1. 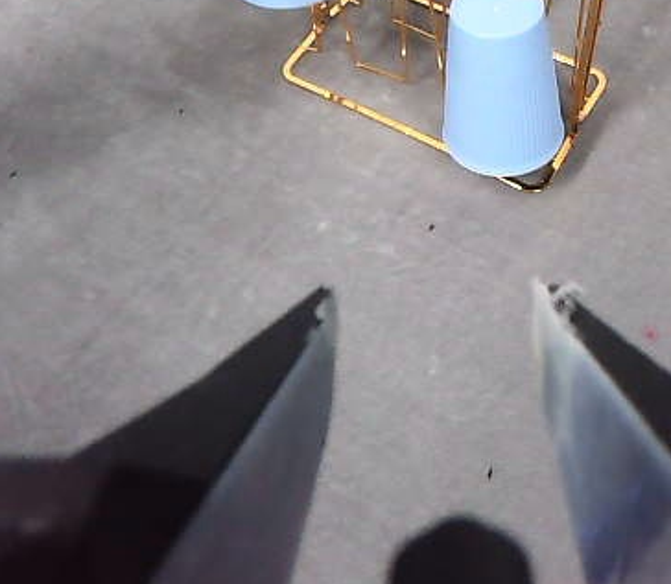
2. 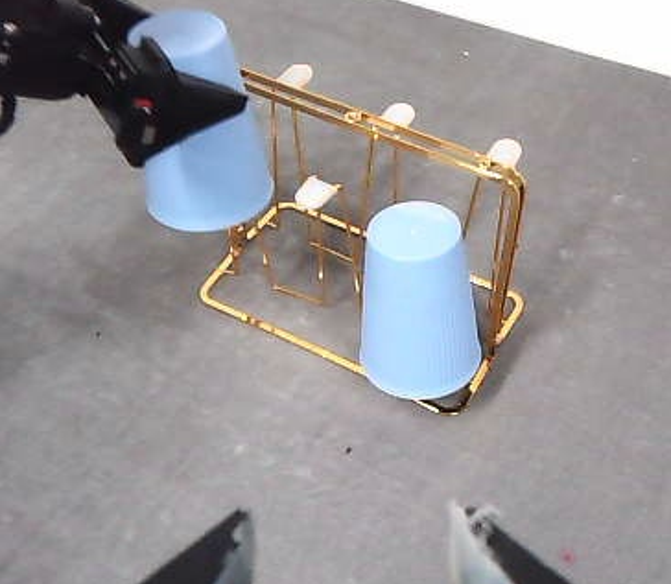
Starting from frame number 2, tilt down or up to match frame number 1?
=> down
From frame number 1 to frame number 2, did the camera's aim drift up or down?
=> up
